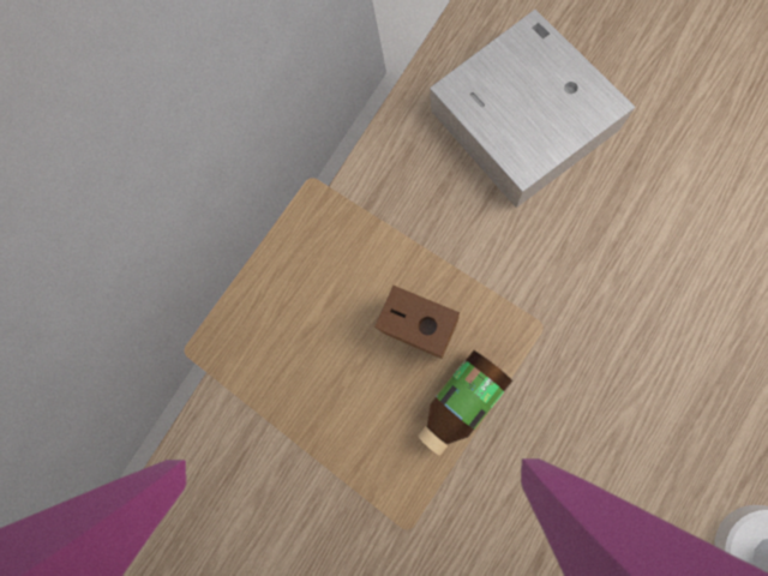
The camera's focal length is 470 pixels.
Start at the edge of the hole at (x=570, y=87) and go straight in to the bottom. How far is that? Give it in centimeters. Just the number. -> 1
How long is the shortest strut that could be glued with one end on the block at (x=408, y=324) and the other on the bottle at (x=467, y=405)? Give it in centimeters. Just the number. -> 2
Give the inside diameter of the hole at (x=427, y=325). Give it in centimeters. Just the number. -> 2
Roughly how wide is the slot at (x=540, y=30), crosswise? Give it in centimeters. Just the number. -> 1
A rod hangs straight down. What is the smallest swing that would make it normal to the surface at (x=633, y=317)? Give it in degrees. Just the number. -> 0
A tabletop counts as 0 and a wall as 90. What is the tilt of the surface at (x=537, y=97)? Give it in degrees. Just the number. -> 0
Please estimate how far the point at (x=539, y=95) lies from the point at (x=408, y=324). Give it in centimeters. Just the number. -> 30
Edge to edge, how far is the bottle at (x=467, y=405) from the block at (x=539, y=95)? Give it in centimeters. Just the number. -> 18
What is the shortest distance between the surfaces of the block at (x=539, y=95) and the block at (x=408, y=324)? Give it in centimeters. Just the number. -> 15
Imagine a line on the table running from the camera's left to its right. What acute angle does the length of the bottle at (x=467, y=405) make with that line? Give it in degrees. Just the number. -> 50
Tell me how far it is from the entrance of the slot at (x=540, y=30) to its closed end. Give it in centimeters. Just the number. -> 1
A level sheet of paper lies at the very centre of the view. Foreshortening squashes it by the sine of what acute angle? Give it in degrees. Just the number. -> 77
